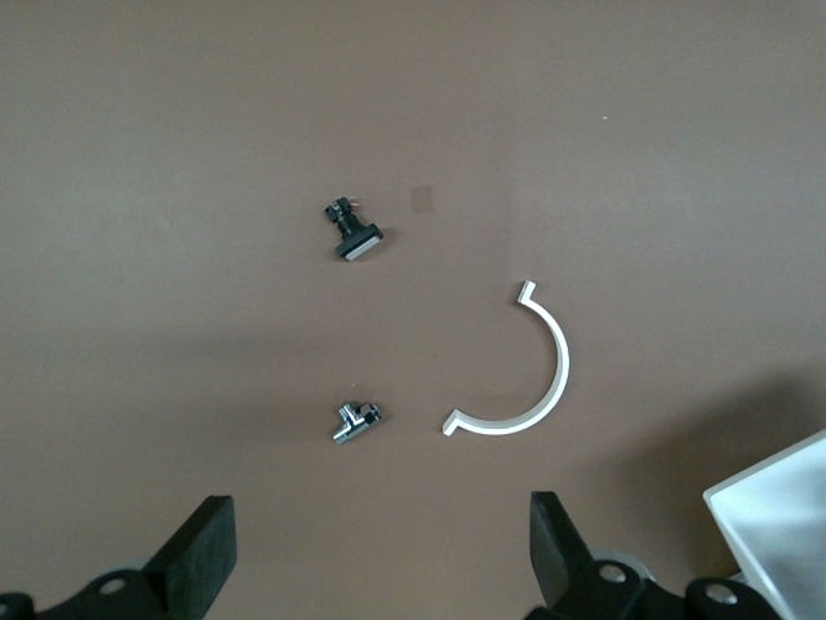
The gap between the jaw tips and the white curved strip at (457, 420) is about 40.0 cm.
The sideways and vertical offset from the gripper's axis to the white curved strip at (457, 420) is 5.5 cm to the right and 8.8 cm down.
